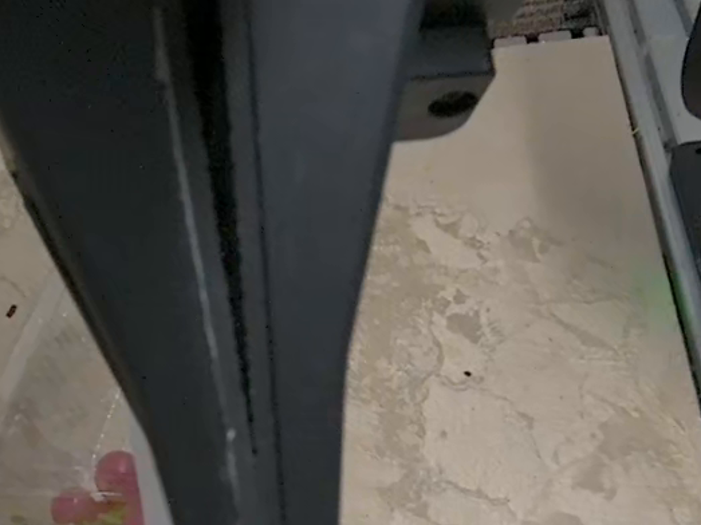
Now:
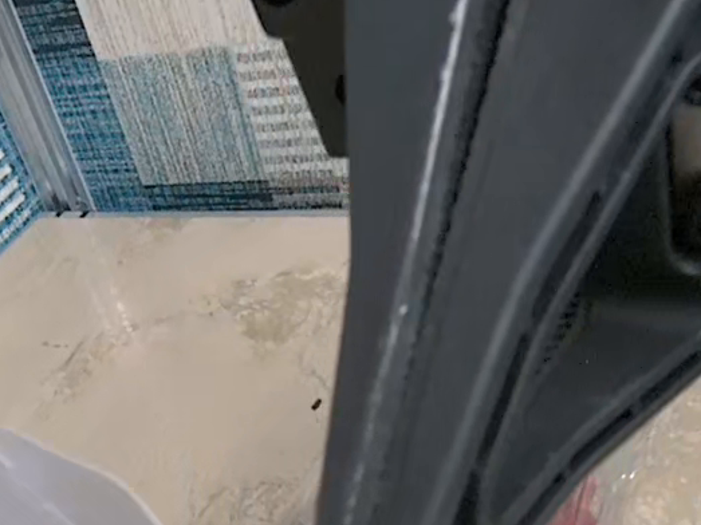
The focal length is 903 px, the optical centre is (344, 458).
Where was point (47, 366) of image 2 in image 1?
out of view
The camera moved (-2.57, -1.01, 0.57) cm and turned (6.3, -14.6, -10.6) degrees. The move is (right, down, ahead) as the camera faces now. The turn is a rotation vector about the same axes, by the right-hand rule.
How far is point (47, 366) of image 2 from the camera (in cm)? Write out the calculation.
Same point in image 1: out of view, so can't triangulate
Depth by eye ~ 62.7 cm
